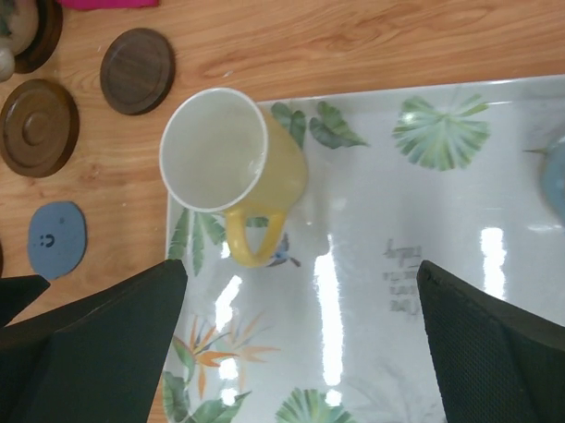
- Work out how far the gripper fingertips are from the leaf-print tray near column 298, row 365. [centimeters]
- approx. 21.3cm
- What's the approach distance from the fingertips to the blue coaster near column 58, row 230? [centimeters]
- approx. 18.6cm
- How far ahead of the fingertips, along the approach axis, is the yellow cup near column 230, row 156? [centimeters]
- approx. 15.6cm
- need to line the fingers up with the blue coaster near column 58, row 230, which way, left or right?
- left
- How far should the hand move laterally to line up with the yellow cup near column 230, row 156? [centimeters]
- left: 5.8cm
